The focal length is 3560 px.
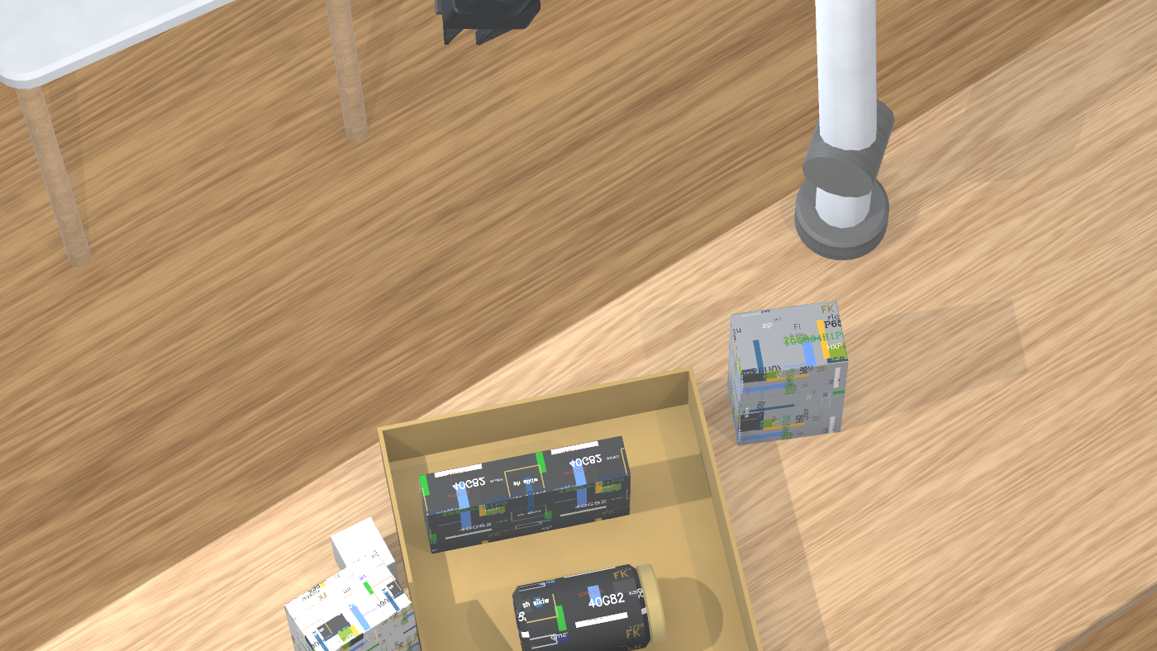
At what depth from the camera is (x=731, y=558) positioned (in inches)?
128.98

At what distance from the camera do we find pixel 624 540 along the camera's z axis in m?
3.335

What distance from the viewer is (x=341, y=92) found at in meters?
4.368

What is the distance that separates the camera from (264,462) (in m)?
4.274

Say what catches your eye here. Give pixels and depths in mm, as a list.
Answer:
- box [526,494]: 3245 mm

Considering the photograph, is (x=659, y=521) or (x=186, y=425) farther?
(x=186, y=425)

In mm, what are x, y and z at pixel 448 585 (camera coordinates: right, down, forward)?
(-121, 242, 3318)

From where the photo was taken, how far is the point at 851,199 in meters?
3.395

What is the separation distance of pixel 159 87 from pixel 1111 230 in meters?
1.488

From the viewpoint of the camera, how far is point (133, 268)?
4.395m

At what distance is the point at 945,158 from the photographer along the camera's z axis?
3.517 meters

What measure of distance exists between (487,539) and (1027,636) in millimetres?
509

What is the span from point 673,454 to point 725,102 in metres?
1.187

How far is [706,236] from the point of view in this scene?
4401 mm

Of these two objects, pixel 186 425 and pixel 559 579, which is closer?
pixel 559 579

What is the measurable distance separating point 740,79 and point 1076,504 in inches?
50.28

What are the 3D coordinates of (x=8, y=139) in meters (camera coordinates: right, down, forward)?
(-0.716, -0.234, 4.481)
